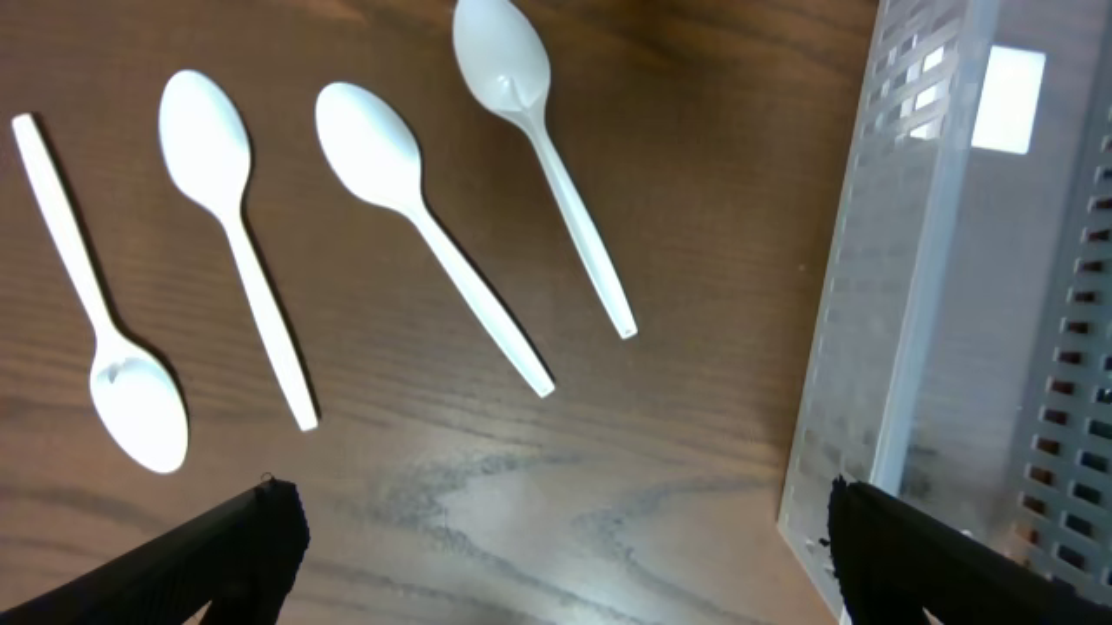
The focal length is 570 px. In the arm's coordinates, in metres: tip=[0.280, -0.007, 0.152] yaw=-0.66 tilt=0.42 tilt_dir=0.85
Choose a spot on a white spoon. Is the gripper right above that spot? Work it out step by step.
White spoon: pixel (372, 153)
Spot straight below the gripper: (548, 373)
Gap right in the picture ≈ -0.079 m
Gap up in the picture ≈ 0.097 m
Picture right, in the arm's axes = (cos(yaw), sin(yaw)) = (cos(-0.66), sin(-0.66)) = (0.790, -0.613)
Picture up, in the arm's axes = (-sin(yaw), cos(yaw)) = (0.613, 0.790)
Move = gap right × picture right + gap up × picture up = -0.079 × (0.790, -0.613) + 0.097 × (0.613, 0.790) = (-0.003, 0.125) m
New position = tip + move = (0.280, -0.007) + (-0.003, 0.125) = (0.277, 0.118) m
Distance to move = √((-0.003)² + 0.125²) = 0.125 m
Lined up (within 0.02 m)? 0.125 ≥ 0.02, so no
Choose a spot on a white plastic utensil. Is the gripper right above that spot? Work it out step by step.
White plastic utensil: pixel (496, 40)
Spot straight below the gripper: (548, 373)
Gap right in the picture ≈ -0.024 m
Gap up in the picture ≈ 0.147 m
Picture right, in the arm's axes = (cos(yaw), sin(yaw)) = (cos(-0.66), sin(-0.66)) = (0.790, -0.613)
Picture up, in the arm's axes = (-sin(yaw), cos(yaw)) = (0.613, 0.790)
Move = gap right × picture right + gap up × picture up = -0.024 × (0.790, -0.613) + 0.147 × (0.613, 0.790) = (0.071, 0.131) m
New position = tip + move = (0.280, -0.007) + (0.071, 0.131) = (0.351, 0.124) m
Distance to move = √(0.071² + 0.131²) = 0.149 m
Lined up (within 0.02 m)? 0.149 ≥ 0.02, so no
